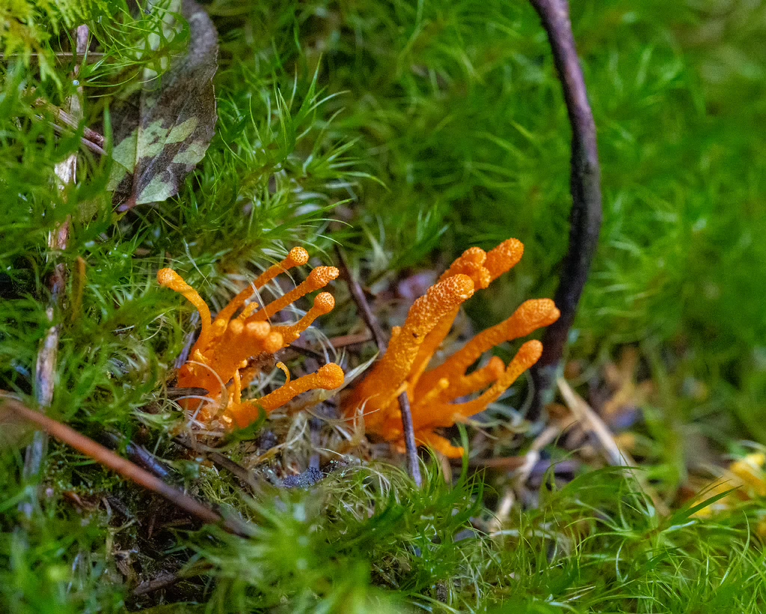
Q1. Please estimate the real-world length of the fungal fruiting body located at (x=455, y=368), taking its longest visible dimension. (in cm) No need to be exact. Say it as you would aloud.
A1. three centimetres

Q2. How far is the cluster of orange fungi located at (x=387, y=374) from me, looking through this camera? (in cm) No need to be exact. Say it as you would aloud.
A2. twelve centimetres

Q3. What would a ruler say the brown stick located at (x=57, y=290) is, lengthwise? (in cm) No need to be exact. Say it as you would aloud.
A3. six centimetres

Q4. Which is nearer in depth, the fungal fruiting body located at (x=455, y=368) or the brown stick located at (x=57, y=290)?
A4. the brown stick

